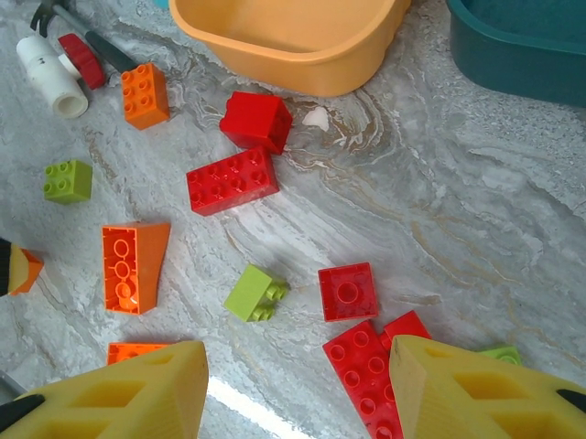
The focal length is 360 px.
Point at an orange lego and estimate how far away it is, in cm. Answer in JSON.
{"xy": [143, 82], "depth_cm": 30.1}
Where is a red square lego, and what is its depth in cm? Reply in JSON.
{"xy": [349, 294], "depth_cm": 21.4}
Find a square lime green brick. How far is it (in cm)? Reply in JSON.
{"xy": [68, 182], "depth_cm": 29.8}
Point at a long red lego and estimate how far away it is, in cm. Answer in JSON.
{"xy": [236, 180], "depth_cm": 25.5}
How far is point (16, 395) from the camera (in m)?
0.29
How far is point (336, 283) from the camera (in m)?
0.22
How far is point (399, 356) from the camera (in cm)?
8.6
